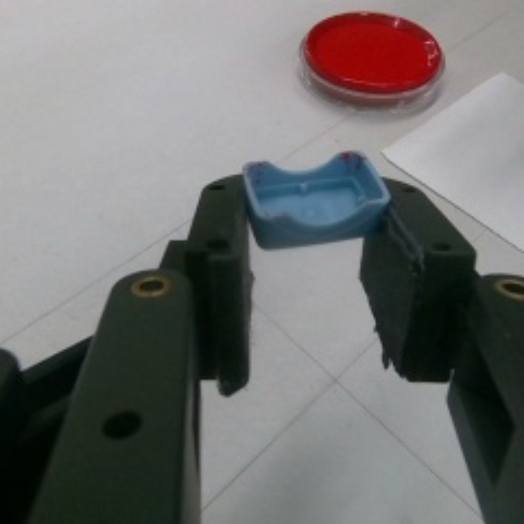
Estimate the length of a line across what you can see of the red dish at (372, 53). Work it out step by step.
Physical size ≈ 7.6 cm
Edges: (304, 53), (442, 53)
Apparent size = 442 − 304 = 138 px
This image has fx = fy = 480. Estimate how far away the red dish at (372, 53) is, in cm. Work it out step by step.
Depth = focal length × physical size / apparent size = 480 × 7.6 / 138 = 26.4 cm
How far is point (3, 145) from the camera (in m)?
0.233
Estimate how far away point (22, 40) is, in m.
0.287
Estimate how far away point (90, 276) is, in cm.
18.9
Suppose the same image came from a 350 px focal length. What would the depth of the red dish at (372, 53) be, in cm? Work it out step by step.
Depth = focal length × physical size / apparent size = 350 × 7.6 / 138 = 19.3 cm
